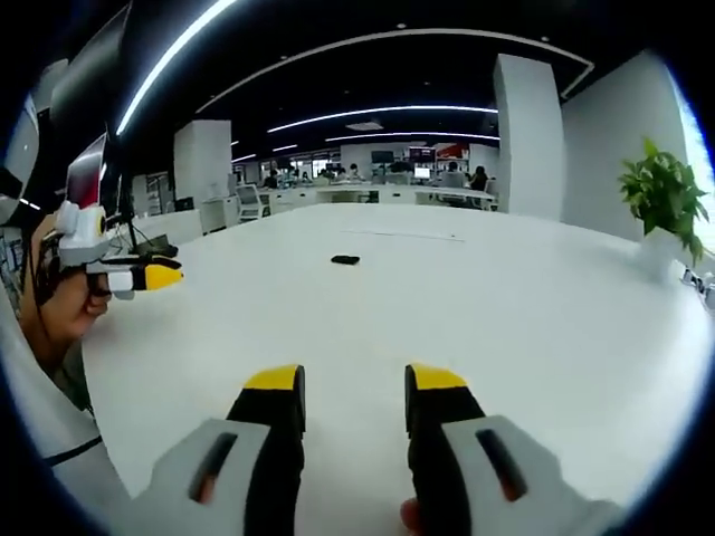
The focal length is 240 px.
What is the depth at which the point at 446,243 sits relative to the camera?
493 millimetres

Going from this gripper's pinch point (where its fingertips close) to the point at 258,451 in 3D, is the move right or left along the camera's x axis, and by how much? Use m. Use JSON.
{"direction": "left", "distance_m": 0.039}

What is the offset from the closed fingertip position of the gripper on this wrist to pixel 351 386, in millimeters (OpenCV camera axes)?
(-15, 26, 20)

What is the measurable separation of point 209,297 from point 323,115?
5.42m

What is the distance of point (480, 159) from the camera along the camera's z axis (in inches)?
180.92

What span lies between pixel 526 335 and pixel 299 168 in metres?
5.99

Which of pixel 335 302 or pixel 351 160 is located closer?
pixel 335 302

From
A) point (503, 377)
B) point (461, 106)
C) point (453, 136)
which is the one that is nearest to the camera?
point (503, 377)

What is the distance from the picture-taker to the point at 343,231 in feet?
1.99

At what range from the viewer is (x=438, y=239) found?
0.53 meters

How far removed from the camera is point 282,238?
0.57 m

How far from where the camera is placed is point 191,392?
0.411ft

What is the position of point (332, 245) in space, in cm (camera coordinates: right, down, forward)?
(-5.2, -5.0, 49.9)

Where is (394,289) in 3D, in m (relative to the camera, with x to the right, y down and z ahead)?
(0.047, 0.027, 0.292)

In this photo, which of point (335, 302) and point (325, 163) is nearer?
point (335, 302)

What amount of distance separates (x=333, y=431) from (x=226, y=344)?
0.13 m

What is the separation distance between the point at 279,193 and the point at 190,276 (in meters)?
3.00

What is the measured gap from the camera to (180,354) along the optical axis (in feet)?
0.53

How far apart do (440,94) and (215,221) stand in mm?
4912

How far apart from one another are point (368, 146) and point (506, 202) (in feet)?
12.86

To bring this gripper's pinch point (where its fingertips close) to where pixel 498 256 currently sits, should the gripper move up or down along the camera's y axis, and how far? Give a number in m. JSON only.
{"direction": "up", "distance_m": 0.080}

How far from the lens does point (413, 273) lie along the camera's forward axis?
0.34 metres

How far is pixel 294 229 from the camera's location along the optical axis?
665 millimetres

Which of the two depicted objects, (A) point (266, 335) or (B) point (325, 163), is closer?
(A) point (266, 335)

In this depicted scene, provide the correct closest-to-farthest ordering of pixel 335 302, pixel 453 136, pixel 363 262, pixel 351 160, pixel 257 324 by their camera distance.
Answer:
pixel 257 324 < pixel 335 302 < pixel 363 262 < pixel 453 136 < pixel 351 160

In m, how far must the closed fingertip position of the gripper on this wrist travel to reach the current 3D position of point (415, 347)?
0.07

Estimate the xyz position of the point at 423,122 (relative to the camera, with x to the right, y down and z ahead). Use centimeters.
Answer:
(155.3, -339.9, 457.4)
